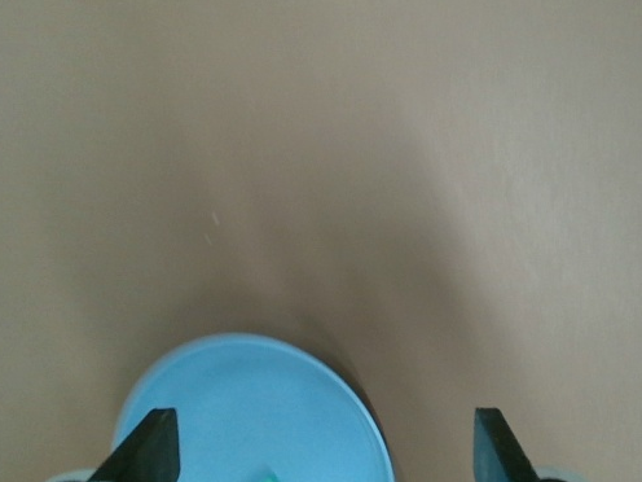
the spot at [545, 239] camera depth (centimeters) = 30.7
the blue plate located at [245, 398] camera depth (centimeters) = 36.4
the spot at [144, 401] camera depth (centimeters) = 36.1
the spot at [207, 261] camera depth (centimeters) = 37.2
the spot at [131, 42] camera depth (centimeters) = 38.3
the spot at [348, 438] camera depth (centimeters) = 34.3
